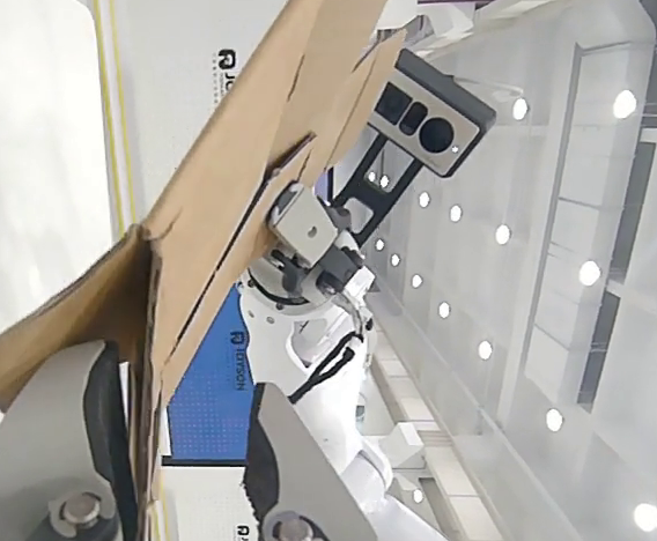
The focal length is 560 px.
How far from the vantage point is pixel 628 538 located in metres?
4.461

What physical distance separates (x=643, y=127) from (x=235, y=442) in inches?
157.47

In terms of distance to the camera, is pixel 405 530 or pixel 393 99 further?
pixel 405 530

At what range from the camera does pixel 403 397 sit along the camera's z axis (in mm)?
6825

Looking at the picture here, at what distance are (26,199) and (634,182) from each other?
17.622 ft

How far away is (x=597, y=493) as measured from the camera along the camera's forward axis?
4.808 metres

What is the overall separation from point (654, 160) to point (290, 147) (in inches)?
210.04

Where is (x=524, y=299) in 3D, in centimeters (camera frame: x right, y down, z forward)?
(186.5, 31.1, 591.0)

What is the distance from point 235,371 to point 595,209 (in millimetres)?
3536

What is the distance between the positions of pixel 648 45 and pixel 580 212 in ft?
4.219

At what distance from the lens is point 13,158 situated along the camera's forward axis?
16.10 inches

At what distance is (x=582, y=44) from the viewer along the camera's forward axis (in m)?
5.618

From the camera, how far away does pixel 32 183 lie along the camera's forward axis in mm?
448

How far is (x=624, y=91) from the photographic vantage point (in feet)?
16.960

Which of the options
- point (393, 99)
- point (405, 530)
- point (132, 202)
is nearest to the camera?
point (393, 99)

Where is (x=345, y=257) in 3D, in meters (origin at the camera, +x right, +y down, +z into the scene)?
(0.008, -0.006, 0.294)

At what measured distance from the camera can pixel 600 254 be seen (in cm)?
522.7

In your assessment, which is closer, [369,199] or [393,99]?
[393,99]

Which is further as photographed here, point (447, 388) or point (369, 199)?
point (447, 388)

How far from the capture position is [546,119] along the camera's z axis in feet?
19.564

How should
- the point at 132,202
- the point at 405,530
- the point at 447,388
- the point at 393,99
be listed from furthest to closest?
the point at 447,388, the point at 132,202, the point at 405,530, the point at 393,99

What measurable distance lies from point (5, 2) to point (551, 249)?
5828 millimetres

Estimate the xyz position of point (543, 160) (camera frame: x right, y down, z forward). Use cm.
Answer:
(193.4, -97.2, 593.5)
